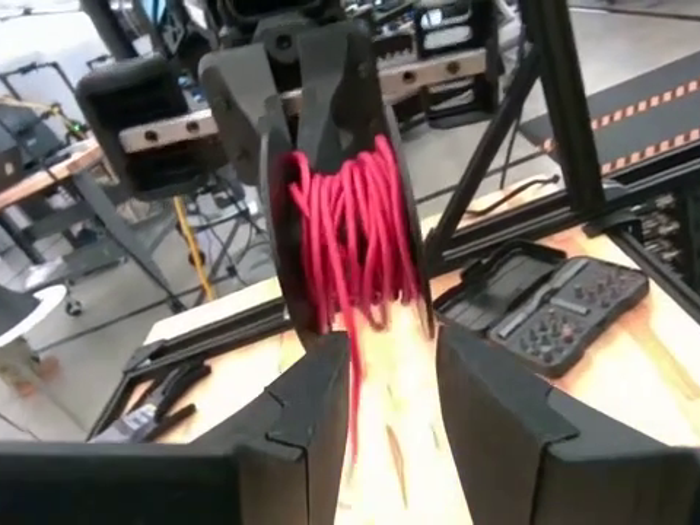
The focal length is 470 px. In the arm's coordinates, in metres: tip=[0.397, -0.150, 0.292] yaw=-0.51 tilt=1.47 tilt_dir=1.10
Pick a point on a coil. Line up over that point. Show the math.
Coil: pixel (350, 239)
Spot straight below the gripper: below the image
Error right in the image ~ -0.005 m
Error up in the image ~ 0.030 m
Image right, in the arm's axes = (cos(yaw), sin(yaw)) = (cos(-0.51), sin(-0.51)) = (0.873, -0.488)
Image up, in the arm's axes = (-sin(yaw), cos(yaw)) = (0.488, 0.873)
Move = error right * image right + error up * image up = -0.005 * (0.873, -0.488) + 0.030 * (0.488, 0.873) = (0.010, 0.029) m
Goal = tip + move = (0.397, -0.150) + (0.010, 0.029) = (0.407, -0.121) m
Distance to move = sqrt(0.010**2 + 0.029**2) = 0.031 m
Lined up already (within 0.02 m)? 0.031 >= 0.02, so no
